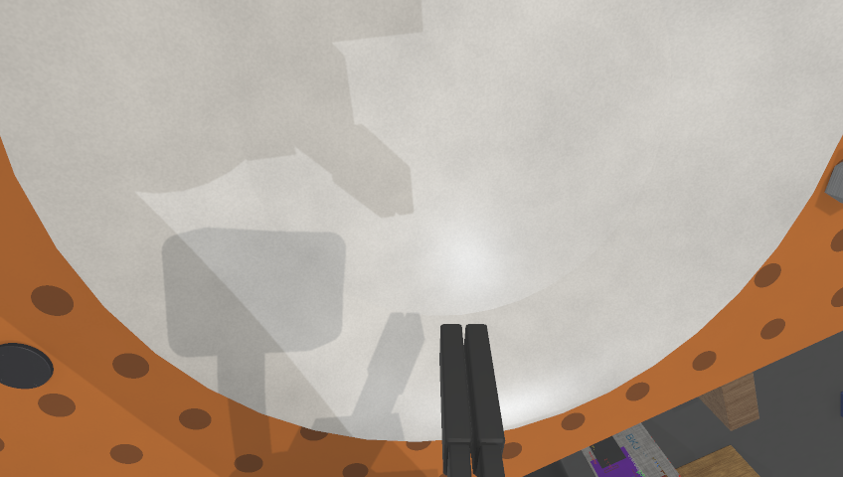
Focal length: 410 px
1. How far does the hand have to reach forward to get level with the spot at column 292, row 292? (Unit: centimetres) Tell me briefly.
3.3 cm in the pointing direction.
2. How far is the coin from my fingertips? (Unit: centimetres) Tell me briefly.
Roughly 16.2 cm.
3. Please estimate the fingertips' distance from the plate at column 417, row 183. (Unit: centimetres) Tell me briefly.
Looks like 5.5 cm.
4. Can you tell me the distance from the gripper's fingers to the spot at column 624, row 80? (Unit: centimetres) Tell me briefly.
Something like 9.9 cm.
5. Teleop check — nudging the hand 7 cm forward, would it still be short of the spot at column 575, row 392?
No.
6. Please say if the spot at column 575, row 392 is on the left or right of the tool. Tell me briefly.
Right.
